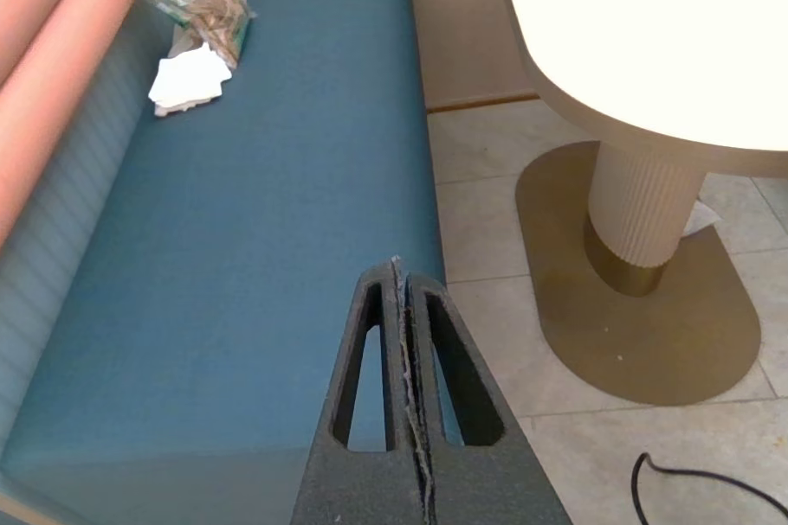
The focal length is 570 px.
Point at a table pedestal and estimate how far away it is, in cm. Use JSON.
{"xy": [649, 322], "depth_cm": 107.9}
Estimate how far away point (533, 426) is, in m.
1.009
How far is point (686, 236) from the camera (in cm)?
117.7
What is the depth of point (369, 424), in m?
0.599
